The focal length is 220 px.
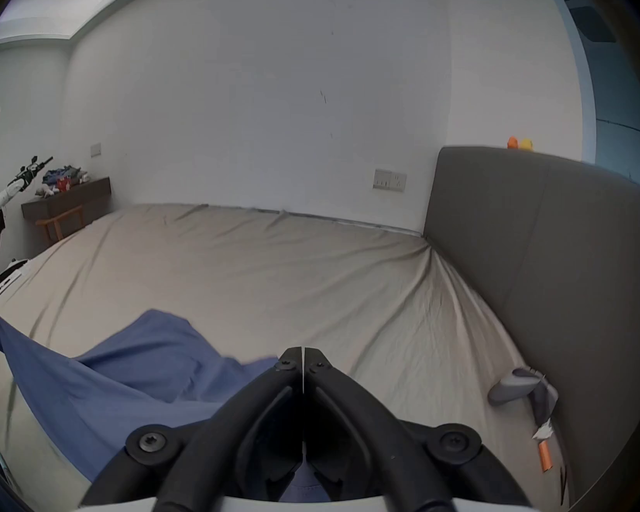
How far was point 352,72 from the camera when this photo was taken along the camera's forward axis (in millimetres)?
854

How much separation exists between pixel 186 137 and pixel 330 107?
0.838 m

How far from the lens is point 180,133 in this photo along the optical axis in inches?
39.29

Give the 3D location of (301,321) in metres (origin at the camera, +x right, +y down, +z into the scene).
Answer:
(-0.042, 0.148, 0.482)

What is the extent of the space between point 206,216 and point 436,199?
3.935 feet

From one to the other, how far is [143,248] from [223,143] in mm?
714

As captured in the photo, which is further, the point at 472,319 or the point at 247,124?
the point at 247,124

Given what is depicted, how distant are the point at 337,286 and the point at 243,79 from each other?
1145 millimetres

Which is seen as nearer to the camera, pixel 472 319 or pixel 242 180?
pixel 472 319

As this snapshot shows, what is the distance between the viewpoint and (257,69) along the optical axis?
84.7 centimetres

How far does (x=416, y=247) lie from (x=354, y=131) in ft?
2.130

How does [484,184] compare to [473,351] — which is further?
[484,184]

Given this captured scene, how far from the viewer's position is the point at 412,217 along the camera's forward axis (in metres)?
1.179

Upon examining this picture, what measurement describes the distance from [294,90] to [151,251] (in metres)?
1.001

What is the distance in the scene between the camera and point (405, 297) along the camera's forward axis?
60.2 cm

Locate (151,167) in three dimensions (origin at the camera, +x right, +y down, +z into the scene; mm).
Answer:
(-1097, -593, 1085)

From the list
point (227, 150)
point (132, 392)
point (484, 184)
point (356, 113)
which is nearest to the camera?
point (132, 392)

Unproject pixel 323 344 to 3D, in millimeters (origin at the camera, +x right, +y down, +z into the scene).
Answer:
(8, 183, 429)

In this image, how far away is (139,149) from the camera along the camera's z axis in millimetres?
1022

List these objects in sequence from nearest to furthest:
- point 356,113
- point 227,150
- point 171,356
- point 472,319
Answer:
1. point 171,356
2. point 472,319
3. point 356,113
4. point 227,150

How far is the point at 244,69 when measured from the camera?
2.770 ft

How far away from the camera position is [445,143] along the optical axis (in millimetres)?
980

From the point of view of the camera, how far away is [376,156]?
3.441ft
